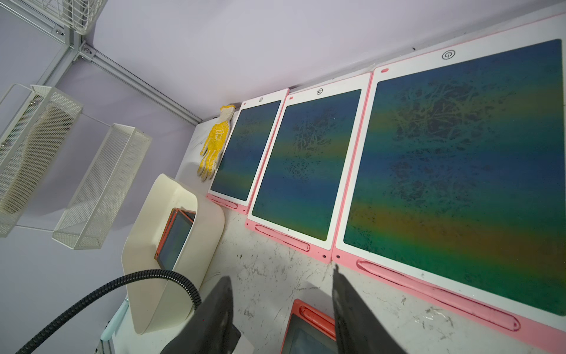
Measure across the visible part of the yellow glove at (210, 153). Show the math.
True size ≈ 23.5 cm
Edges: (202, 180), (227, 105)
Size in the image = √((227 − 202)² + (180 − 105)²) = 79 px
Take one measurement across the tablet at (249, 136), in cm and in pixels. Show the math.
True size ≈ 28.6 cm
Edges: (226, 207), (263, 95)
Size in the image = √((263 − 226)² + (207 − 95)²) = 118 px
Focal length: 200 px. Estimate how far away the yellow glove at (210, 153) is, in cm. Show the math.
Distance from the camera = focal length × true size ÷ size in the image = 200 × 23.5 ÷ 79 = 59.5 cm
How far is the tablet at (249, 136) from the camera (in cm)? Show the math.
Distance from the camera = focal length × true size ÷ size in the image = 200 × 28.6 ÷ 118 = 48.5 cm
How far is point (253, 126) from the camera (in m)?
0.51
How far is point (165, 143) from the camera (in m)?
0.78
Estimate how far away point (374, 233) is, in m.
0.24
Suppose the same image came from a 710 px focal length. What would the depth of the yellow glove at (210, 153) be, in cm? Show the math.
Distance from the camera = focal length × true size ÷ size in the image = 710 × 23.5 ÷ 79 = 211.2 cm
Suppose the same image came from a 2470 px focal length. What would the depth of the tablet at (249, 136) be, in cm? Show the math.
Distance from the camera = focal length × true size ÷ size in the image = 2470 × 28.6 ÷ 118 = 598.7 cm
